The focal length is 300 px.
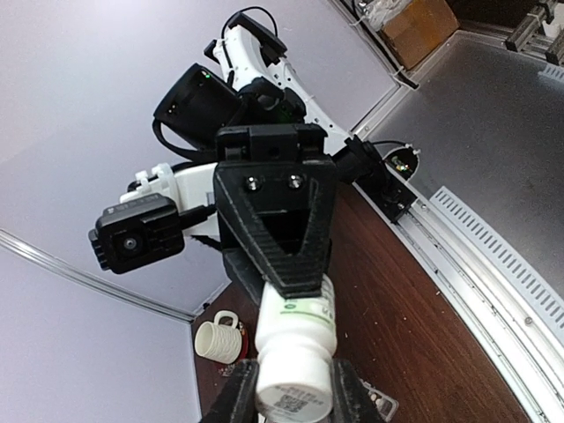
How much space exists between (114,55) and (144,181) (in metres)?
0.539

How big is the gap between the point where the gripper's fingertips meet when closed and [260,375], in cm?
1.6

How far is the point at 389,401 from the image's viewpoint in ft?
1.262

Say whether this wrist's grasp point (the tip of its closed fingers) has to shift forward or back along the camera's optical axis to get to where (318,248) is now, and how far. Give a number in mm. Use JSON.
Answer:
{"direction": "forward", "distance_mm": 24}

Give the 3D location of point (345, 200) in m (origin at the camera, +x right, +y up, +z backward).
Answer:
(0.125, 0.044, -0.671)

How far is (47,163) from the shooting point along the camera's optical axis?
0.562 meters

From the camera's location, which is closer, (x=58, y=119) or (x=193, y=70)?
(x=193, y=70)

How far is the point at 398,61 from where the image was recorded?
649mm

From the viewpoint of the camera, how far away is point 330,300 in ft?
0.349

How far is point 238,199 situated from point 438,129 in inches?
22.17

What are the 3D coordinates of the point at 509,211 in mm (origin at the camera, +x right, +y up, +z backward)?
(344, 12, -379)

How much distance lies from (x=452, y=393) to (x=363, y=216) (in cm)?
38.6

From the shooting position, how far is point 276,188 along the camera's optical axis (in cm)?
14.5

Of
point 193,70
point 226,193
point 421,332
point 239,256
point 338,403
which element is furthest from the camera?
point 421,332

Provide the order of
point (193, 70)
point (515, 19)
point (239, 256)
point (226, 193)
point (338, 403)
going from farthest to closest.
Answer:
point (515, 19), point (193, 70), point (239, 256), point (226, 193), point (338, 403)

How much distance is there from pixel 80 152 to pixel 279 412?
0.742 meters

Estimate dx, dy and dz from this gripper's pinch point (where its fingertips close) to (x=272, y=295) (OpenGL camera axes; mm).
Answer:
(-8, 25, -14)

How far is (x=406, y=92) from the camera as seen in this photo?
66.7 centimetres

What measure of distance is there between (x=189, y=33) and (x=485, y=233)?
666 millimetres

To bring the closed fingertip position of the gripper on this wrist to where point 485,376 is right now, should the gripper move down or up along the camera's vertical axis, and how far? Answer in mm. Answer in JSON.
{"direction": "down", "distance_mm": 162}

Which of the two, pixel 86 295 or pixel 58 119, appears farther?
pixel 86 295

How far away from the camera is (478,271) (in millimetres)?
384

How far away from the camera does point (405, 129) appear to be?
2.040 ft

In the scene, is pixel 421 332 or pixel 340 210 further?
pixel 340 210

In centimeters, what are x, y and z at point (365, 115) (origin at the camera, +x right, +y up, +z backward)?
(19.9, 27.8, -73.9)

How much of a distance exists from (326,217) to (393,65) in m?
0.693

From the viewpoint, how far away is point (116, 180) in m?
0.652
